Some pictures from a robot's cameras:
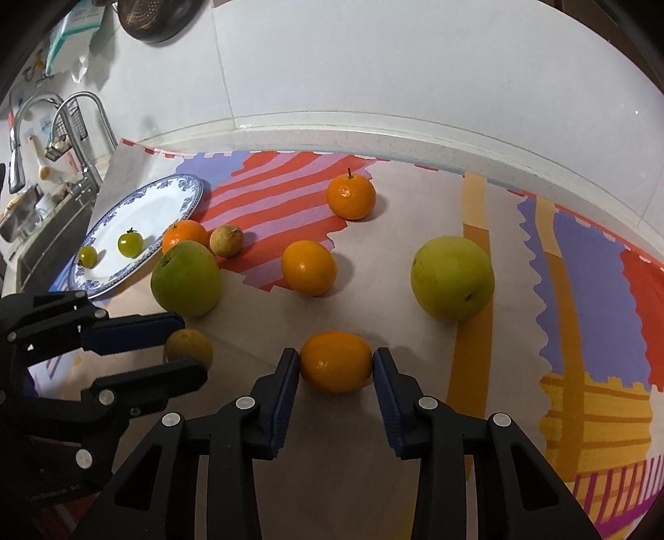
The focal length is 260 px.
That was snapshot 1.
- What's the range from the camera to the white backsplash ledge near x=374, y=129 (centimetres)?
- ~24.3 cm.
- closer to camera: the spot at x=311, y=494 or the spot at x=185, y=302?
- The spot at x=311, y=494.
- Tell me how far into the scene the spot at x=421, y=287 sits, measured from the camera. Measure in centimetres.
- ~13.4 cm.
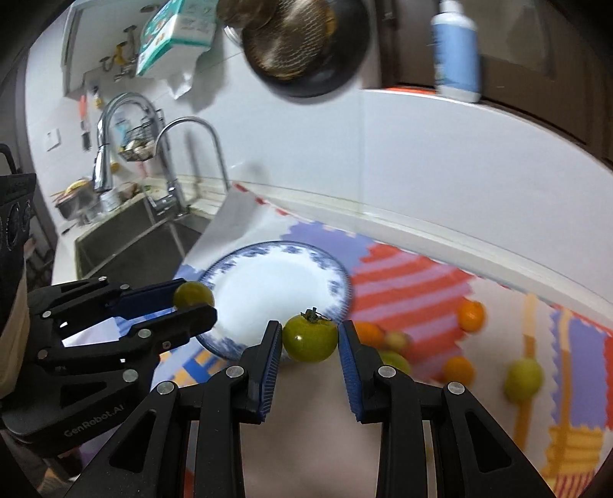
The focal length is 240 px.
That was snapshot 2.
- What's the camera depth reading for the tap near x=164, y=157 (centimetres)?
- ~48.4 cm.
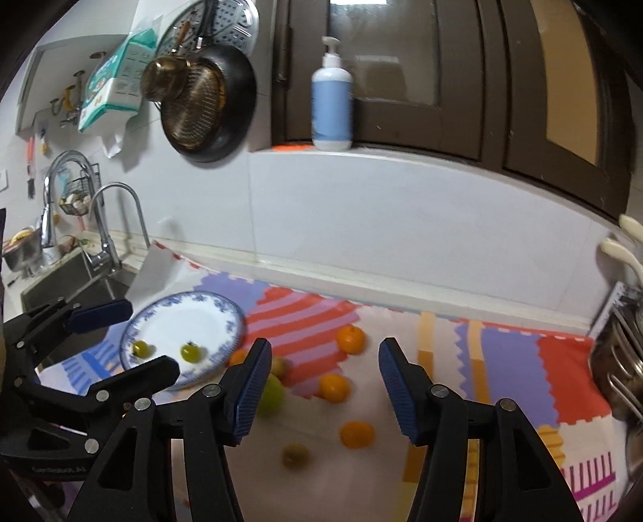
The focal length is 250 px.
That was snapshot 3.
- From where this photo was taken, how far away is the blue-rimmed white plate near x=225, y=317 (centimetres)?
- ~37.3 cm.
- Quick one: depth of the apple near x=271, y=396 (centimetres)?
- ~23.3 cm.
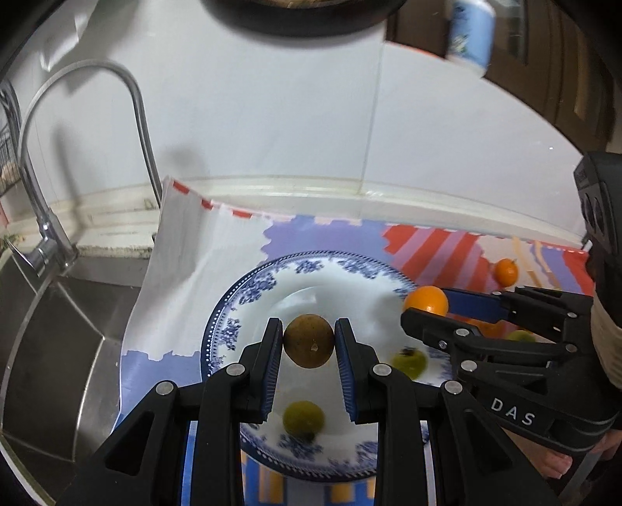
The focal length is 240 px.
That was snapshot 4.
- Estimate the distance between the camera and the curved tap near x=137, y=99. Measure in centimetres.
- ~12.5 cm.
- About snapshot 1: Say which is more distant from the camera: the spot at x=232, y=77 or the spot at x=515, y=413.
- The spot at x=232, y=77.
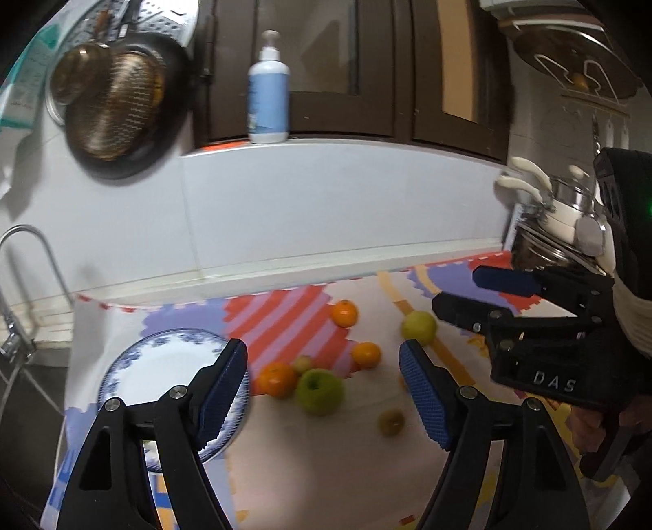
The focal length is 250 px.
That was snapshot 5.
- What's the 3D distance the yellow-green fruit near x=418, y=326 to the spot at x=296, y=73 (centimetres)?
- ~45.1 cm.
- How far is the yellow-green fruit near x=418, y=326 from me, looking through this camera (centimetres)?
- ~30.8 cm.
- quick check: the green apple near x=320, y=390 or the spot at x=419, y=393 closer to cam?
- The spot at x=419, y=393.
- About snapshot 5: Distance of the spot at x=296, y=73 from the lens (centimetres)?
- ~32.7 cm.
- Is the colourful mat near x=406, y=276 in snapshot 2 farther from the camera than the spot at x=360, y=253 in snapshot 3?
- No.
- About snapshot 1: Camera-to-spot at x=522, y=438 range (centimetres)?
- ~5.3 cm.
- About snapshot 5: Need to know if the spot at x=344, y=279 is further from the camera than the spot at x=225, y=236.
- Yes.
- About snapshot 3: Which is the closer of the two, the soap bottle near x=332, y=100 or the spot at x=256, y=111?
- The soap bottle near x=332, y=100.
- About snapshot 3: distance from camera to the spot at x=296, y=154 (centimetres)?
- ~33.7 cm.
